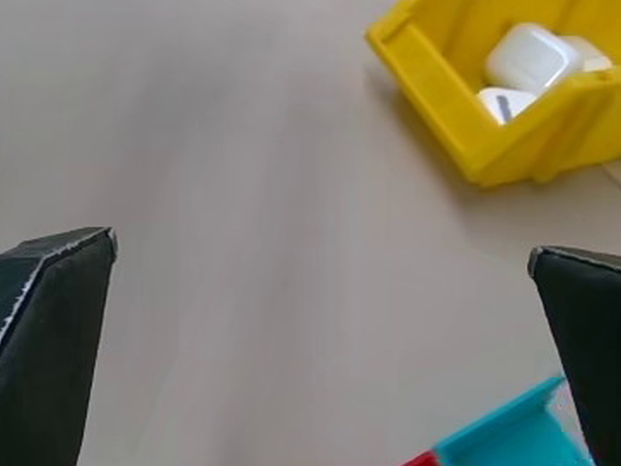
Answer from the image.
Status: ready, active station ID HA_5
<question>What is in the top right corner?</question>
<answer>It is a yellow plastic bin with some white objects inside.</answer>
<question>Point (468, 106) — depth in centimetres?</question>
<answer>Somewhere near 33.3cm.</answer>
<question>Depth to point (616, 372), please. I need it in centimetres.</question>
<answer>Point (616, 372) sits about 8.2cm away.</answer>
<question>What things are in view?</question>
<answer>A yellow bin with white objects in it, part of a teal container, a bit of something red, two dark gripper fingers and a pale grey surface.</answer>
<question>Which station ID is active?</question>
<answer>HA_5</answer>
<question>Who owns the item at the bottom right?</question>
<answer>I can't tell who owns it from the photo.</answer>
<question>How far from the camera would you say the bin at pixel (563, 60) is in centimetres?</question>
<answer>About 38.5cm.</answer>
